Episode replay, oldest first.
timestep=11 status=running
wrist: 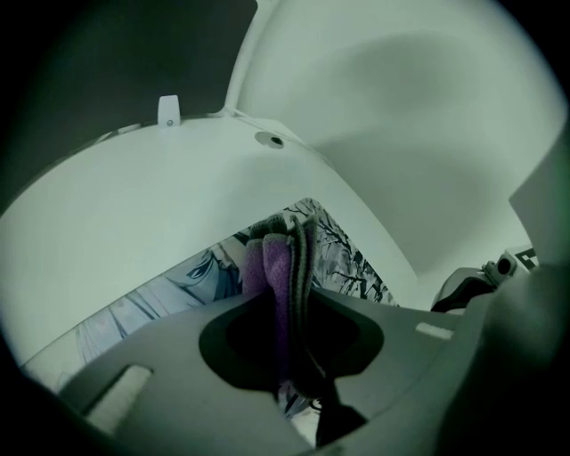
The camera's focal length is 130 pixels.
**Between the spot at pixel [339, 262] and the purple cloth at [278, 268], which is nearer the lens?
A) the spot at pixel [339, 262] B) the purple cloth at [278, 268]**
B)

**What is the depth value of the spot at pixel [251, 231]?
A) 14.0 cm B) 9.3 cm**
A)

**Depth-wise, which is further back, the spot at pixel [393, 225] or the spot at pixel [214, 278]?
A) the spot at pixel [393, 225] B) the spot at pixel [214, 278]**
A)

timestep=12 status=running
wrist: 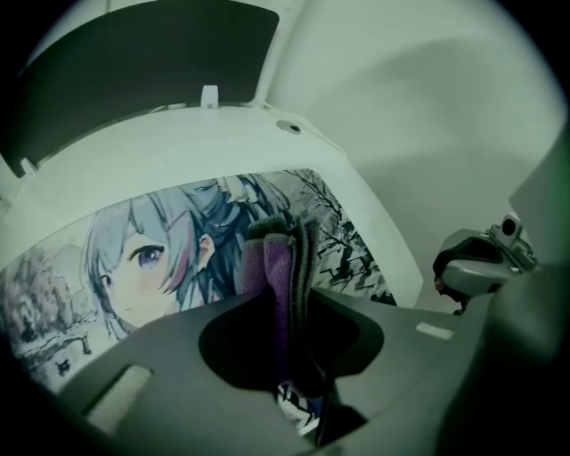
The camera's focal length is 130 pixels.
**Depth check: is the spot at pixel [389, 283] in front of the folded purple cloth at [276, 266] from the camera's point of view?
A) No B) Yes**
A)

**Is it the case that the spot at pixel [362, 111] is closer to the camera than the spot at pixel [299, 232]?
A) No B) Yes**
A)

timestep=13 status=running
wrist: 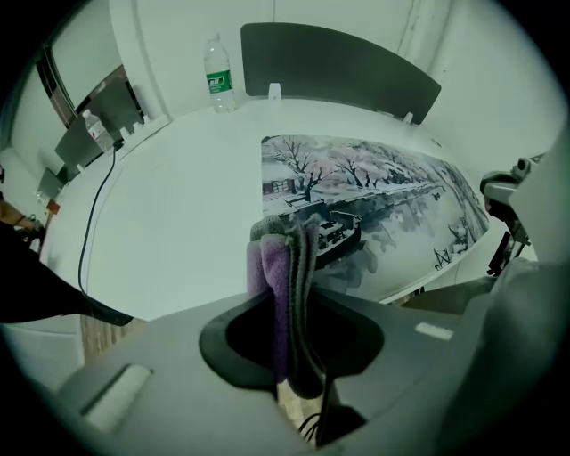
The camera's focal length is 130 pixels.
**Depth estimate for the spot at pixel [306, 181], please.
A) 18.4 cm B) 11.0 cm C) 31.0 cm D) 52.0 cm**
A)

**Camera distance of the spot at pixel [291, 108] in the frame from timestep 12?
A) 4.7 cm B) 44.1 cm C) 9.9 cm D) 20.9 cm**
B)

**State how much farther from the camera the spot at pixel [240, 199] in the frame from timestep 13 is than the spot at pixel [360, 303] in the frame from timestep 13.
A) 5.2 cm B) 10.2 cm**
B)

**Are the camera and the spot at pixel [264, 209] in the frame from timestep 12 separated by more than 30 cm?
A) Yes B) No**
B)

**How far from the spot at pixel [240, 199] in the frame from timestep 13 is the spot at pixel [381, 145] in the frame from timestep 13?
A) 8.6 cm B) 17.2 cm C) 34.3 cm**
C)

